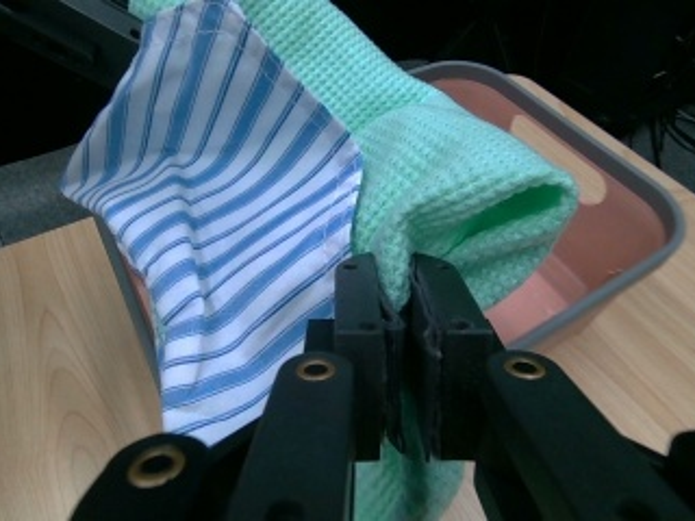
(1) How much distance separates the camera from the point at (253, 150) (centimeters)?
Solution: Approx. 13.5 centimeters.
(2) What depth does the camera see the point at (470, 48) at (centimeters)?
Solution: Approx. 149.2 centimeters.
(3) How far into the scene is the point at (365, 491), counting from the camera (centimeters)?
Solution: Approx. 8.5 centimeters.
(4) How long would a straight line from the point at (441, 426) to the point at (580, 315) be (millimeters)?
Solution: Approx. 168 millimeters.
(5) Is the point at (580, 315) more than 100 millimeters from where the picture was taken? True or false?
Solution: True.
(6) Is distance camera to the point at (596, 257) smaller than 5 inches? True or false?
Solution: False.
